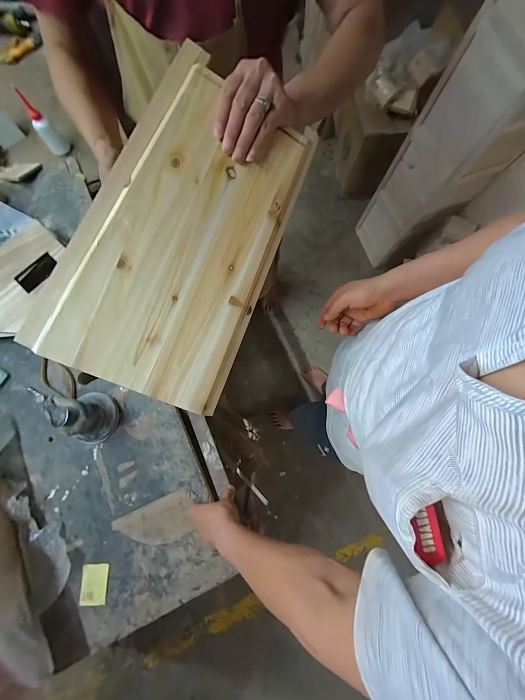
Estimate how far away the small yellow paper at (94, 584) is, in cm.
55.4
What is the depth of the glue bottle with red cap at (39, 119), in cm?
82.7
